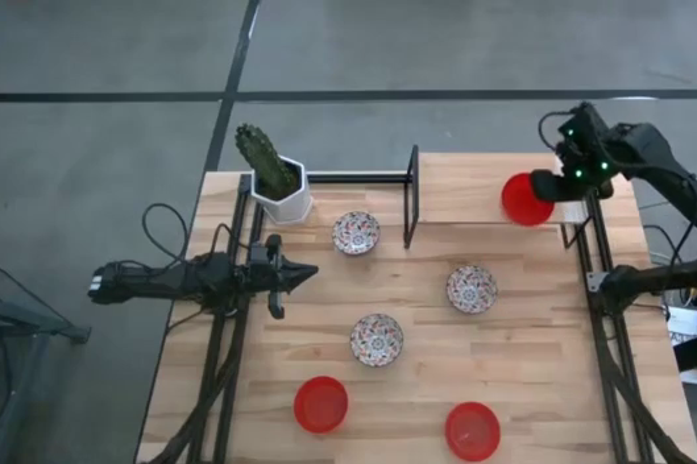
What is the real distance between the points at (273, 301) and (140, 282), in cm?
28.5
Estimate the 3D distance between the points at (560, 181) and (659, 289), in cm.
28.3
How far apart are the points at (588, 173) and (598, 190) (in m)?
0.101
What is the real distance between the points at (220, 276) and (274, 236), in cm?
16.3
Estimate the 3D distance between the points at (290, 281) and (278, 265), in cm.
4.2
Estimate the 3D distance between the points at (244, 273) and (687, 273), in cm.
82.1
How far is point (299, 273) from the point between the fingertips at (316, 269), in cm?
3.8
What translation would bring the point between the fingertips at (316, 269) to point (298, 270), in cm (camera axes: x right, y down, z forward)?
-3.5, 0.1, -1.7
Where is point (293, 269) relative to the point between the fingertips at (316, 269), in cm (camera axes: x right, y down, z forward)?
-4.8, -0.1, -0.9
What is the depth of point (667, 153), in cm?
66.2
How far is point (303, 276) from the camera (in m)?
0.883
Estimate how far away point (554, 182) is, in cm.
80.8
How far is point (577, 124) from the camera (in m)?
0.735
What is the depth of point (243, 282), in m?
0.838
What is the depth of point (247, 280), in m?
0.842
